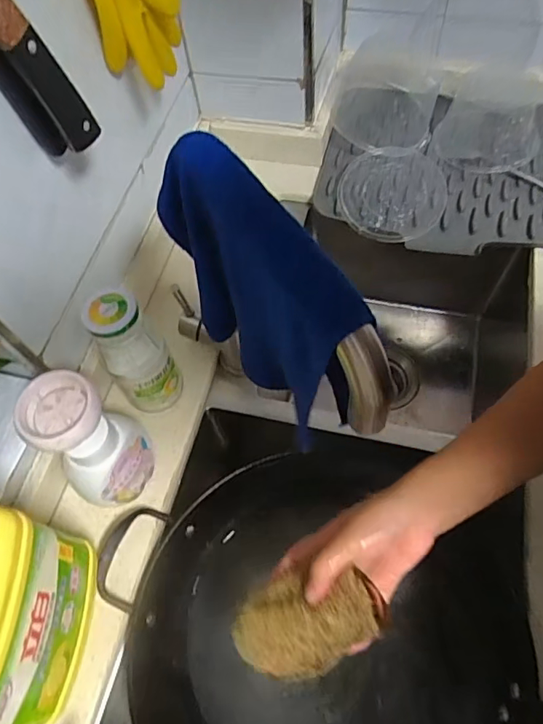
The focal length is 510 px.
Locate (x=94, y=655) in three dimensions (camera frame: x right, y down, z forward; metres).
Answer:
(-0.161, 0.266, 0.459)

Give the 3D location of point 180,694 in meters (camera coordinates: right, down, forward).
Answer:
(-0.087, 0.316, 0.481)

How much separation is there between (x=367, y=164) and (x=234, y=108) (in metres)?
0.205

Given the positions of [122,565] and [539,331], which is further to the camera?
[539,331]

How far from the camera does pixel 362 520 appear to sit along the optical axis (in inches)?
15.45

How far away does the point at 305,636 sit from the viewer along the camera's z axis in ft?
1.200

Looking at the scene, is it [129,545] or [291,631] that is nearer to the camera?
[291,631]

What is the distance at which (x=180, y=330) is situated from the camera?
1.954 feet

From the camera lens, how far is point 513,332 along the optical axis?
2.674ft

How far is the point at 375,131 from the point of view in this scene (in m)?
0.760

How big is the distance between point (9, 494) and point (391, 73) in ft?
2.520

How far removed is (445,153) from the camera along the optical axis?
0.732m

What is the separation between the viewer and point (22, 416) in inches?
15.19

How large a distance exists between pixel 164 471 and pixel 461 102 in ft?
2.194

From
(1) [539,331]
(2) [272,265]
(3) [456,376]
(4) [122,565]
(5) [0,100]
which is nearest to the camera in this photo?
(2) [272,265]

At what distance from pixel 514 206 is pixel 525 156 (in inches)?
3.37

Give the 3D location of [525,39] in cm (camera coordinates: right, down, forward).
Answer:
(35.4, -44.9, 70.5)

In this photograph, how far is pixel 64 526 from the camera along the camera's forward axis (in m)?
0.520

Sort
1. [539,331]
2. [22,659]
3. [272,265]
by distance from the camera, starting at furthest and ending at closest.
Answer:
[539,331]
[22,659]
[272,265]

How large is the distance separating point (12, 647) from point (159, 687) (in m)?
0.195

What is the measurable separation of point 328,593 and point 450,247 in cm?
48.0

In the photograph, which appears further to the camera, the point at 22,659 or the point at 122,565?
the point at 122,565

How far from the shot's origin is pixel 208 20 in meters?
0.608
